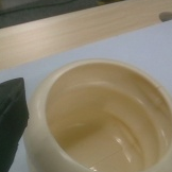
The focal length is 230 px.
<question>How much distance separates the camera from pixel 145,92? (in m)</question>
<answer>0.166 m</answer>
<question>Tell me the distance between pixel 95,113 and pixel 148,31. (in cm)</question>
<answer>21.1 cm</answer>
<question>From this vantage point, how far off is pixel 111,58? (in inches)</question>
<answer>12.2 in</answer>
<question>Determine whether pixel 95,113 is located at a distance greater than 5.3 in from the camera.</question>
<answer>yes</answer>
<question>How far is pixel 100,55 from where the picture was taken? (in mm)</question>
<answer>311 mm</answer>
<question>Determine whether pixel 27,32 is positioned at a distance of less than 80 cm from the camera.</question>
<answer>yes</answer>
